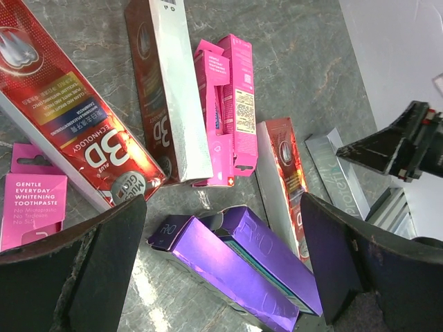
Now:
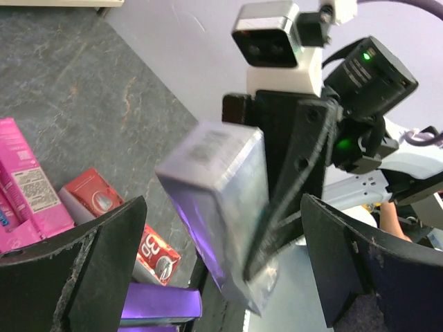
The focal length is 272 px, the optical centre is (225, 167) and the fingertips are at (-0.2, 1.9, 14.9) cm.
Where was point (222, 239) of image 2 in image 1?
out of view
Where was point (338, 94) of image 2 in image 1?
out of view
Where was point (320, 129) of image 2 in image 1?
out of view
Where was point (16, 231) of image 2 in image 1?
[221, 138]
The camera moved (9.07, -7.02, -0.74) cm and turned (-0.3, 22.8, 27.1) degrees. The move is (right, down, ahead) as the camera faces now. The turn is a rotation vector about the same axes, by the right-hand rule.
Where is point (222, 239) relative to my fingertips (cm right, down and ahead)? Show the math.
Match in image 1: out of view, so can't triangulate
Depth by eye ≈ 14.4 cm
Right of the camera = (x − centre x) × depth ÷ focal length = (222 − 225) × 14.4 ÷ 272 = -0.2 cm
Down from the camera = (y − centre y) × depth ÷ focal length = (239 − 167) × 14.4 ÷ 272 = 3.8 cm
From the fingertips = (right, down, depth) − fingertips = (-0.2, 3.8, 14.4) − (-0.2, 1.9, 14.9) = (0.0, 1.9, -0.5) cm
Would closing now pinch that exact spot? yes
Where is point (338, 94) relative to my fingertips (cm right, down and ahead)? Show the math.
Match in image 1: out of view, so can't triangulate
Depth by eye ≈ 23.6 cm
Right of the camera = (x − centre x) × depth ÷ focal length = (338 − 225) × 23.6 ÷ 272 = 9.8 cm
Down from the camera = (y − centre y) × depth ÷ focal length = (94 − 167) × 23.6 ÷ 272 = -6.3 cm
From the fingertips = (right, down, depth) − fingertips = (9.8, -6.3, 23.6) − (-0.2, 1.9, 14.9) = (10.0, -8.2, 8.7) cm
Would closing now pinch that exact spot? no
